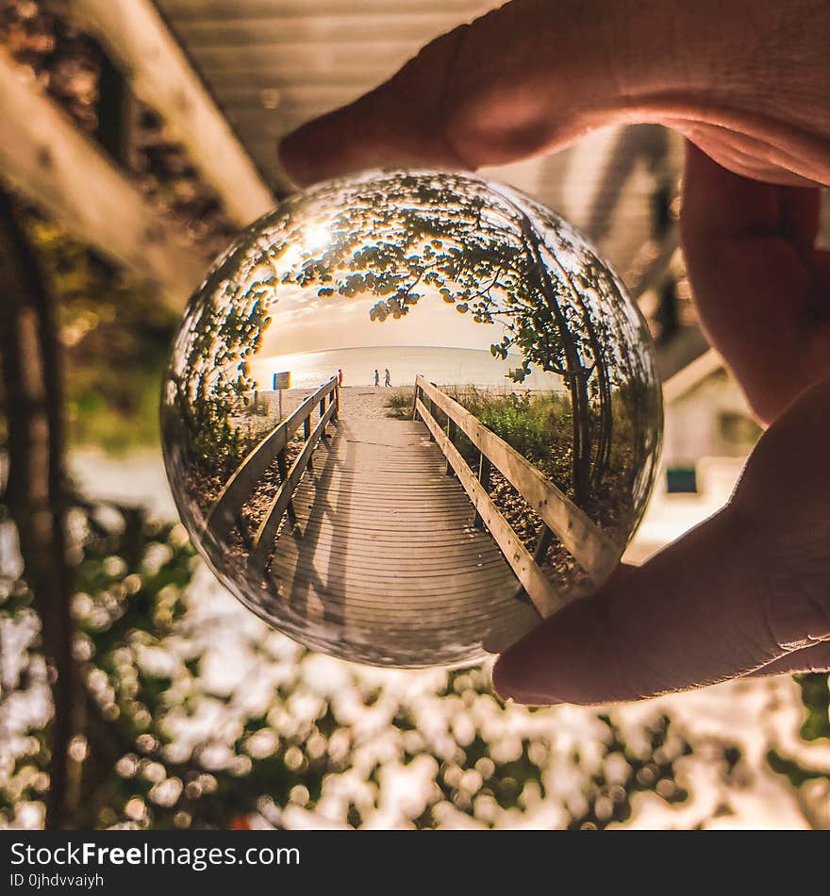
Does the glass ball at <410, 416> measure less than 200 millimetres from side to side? Yes
